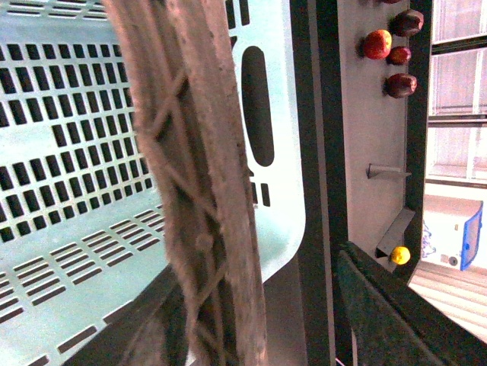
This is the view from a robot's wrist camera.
In the approach direction, what's the distance between the fingertips and the basket near 81,213? (Unit: inches)
=> about 7.2 inches
Is the basket near 81,213 to the gripper's left or to its right?
=> left
